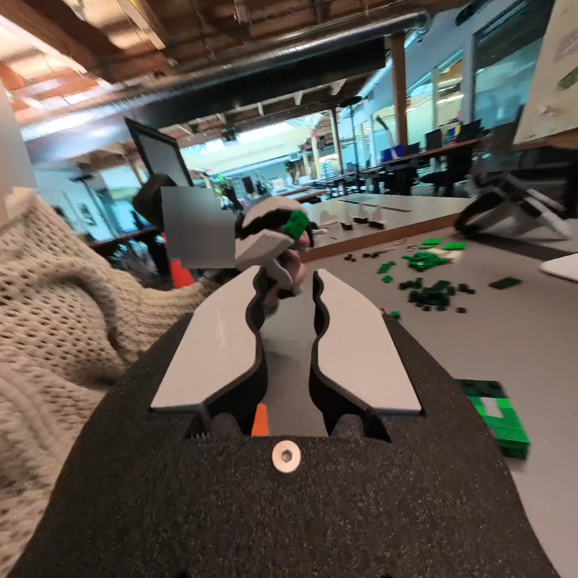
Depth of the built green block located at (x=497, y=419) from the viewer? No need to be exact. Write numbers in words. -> Six inches.
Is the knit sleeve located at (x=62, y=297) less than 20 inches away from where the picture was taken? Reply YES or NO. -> YES.
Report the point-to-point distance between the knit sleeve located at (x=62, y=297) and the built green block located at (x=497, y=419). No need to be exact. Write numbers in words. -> Fifteen inches.
